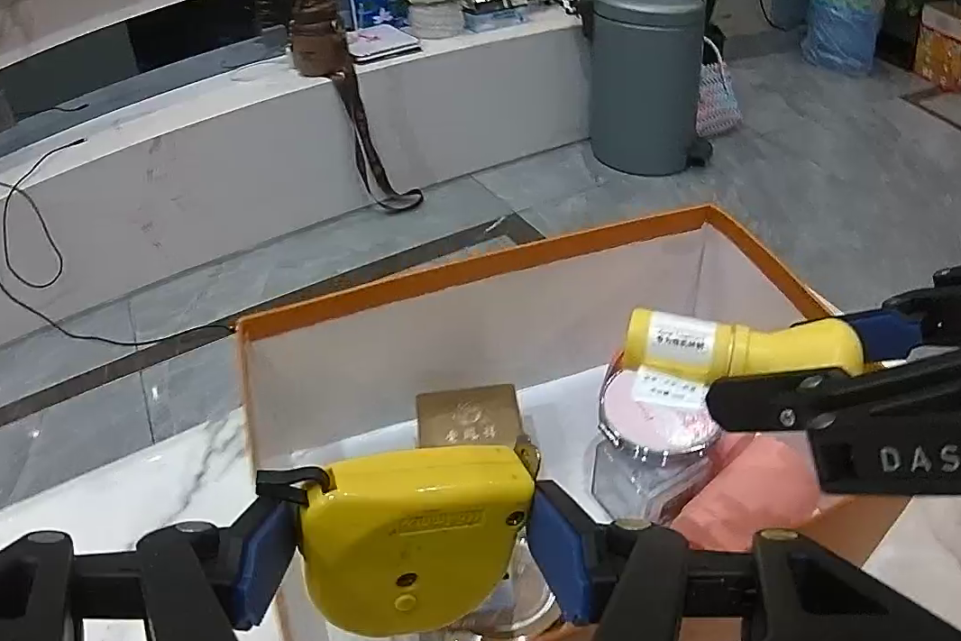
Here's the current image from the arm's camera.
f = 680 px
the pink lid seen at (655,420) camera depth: 0.332 metres.
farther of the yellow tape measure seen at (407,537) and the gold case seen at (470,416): The gold case.
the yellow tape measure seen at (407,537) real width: 0.048 metres.
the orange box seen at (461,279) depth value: 0.367 metres.
